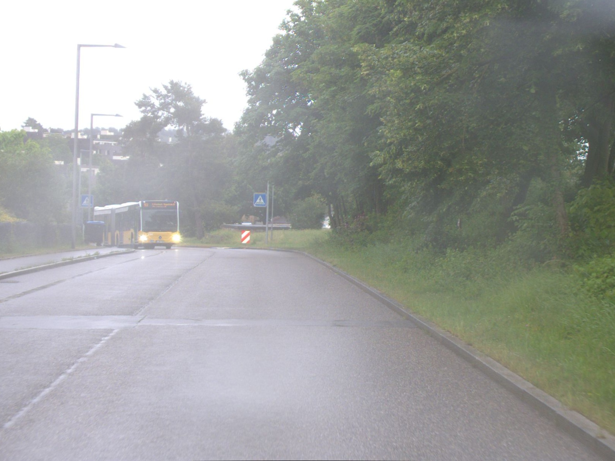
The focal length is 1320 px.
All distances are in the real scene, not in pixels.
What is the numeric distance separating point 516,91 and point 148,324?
839 cm

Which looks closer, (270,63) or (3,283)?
(3,283)

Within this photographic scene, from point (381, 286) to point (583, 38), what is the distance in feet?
21.8

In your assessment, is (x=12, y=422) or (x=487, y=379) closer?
(x=12, y=422)

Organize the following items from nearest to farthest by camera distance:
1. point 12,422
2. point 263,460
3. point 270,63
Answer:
point 263,460 → point 12,422 → point 270,63

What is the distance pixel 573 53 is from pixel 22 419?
1272 cm

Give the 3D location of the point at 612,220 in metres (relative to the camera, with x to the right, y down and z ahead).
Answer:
(5.10, -0.16, 22.13)

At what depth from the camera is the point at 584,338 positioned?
1266cm

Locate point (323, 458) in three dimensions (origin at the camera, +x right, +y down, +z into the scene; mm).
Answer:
(91, 1311, 7629)

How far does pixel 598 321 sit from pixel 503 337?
95 centimetres

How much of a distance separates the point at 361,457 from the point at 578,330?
6419mm

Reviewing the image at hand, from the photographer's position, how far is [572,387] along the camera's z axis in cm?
979

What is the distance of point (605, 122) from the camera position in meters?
29.0

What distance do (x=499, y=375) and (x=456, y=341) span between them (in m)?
2.94

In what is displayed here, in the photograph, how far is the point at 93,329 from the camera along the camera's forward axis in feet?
49.7

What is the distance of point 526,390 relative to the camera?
10.8 meters

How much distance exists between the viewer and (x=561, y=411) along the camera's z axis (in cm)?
936

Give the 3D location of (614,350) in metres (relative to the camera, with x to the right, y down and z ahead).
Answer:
(2.72, 1.05, 11.69)

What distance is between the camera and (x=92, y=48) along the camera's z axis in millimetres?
52379

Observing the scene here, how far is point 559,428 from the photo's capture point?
8.77 m

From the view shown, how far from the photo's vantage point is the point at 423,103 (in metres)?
20.1

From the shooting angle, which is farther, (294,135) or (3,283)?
(294,135)

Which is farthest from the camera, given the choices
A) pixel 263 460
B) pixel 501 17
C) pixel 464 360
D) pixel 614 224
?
pixel 614 224
